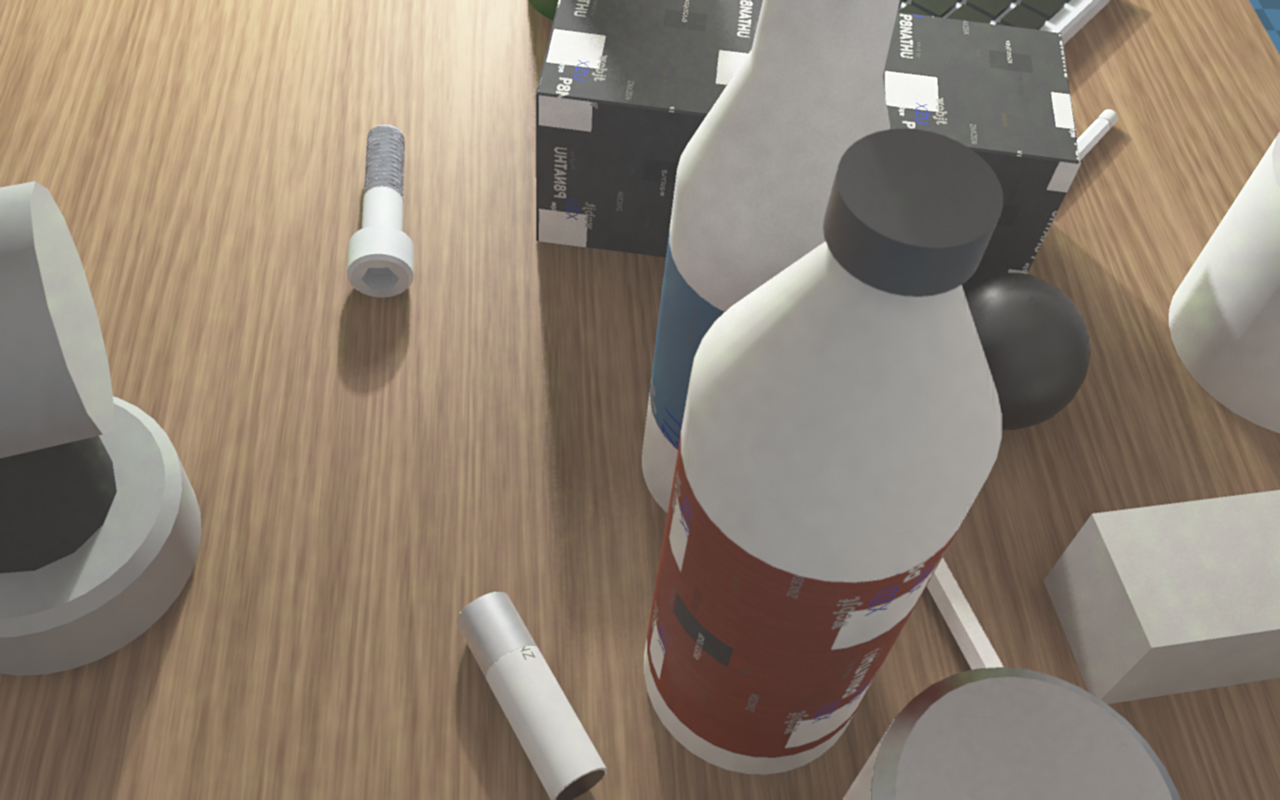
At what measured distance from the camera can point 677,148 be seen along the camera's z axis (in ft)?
1.452

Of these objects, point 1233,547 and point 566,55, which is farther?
point 566,55

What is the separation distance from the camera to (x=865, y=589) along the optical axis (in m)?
0.271

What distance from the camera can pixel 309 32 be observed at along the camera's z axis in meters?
0.558

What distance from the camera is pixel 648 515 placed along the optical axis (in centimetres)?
42.1

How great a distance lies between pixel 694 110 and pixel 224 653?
0.241 metres

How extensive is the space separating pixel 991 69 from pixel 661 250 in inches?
5.60

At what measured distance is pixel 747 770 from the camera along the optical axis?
0.368 meters

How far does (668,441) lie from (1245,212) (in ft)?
0.745

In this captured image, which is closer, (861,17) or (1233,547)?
(861,17)

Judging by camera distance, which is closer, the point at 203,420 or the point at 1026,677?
the point at 1026,677

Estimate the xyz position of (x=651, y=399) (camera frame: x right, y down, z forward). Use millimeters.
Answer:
(4, 0, 396)

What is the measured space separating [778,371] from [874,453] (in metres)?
0.025

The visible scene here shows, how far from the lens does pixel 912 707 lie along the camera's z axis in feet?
0.852

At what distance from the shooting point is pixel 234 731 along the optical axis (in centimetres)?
36.7

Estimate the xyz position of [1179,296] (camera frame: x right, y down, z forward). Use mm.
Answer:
(215, -41, 484)

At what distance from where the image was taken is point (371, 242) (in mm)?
453

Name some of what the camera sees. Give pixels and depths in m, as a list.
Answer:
- battery [530,697]: 0.361 m
- bottle [826,461]: 0.243 m
